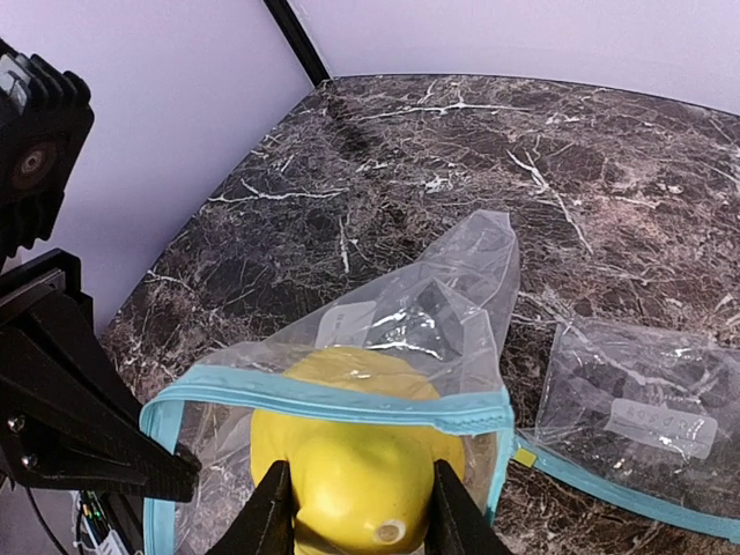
1. Between the spot at pixel [370, 138] and the spot at pixel [312, 46], which is further from where the shot was taken?
spot at pixel [312, 46]
2. camera to the spot at pixel [497, 153] distance pls
[cm] Leave out the unit.
42.3
3. What's the 3D distance the spot at pixel [291, 161] to the spot at pixel [98, 406]? [cm] Leave out the unit.
54.3
4. Looking at this photo, what's the depth of the spot at pixel [98, 406]? [cm] Leave out the unit.
9.7
5. How much more remote from the camera is the spot at pixel [146, 209] than the spot at pixel [578, 91]? [cm] Leave out the unit.
17.5
6. Can you tell how far the spot at pixel [291, 161] is from the camera? [cm] Leave out the unit.
59.3
